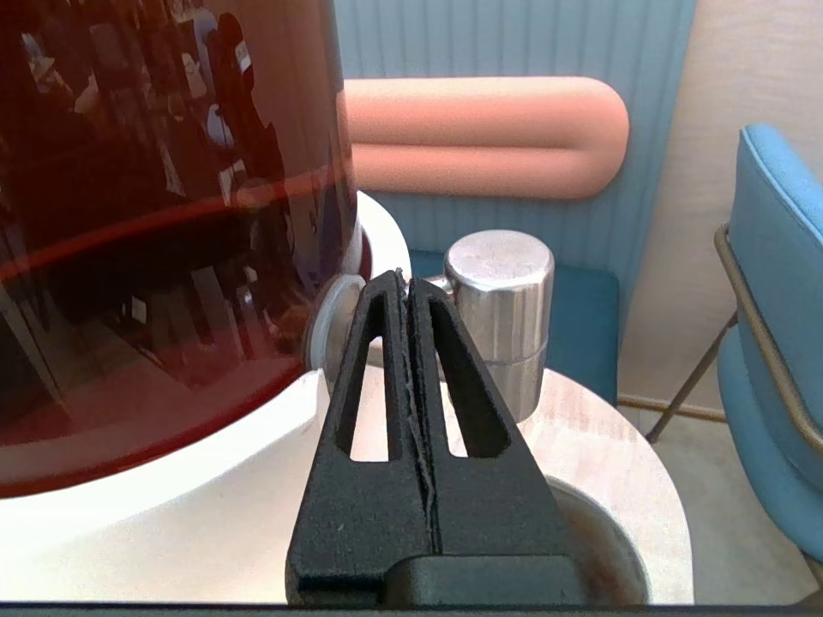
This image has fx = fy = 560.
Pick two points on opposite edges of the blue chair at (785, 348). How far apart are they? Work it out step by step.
Actual size ≈ 51.1 cm
Edges: (785, 140), (785, 534)
Size in the image = 534 - 140 = 394 px
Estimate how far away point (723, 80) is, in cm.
90.7
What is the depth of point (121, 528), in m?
0.111
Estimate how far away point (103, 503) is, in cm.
11.1
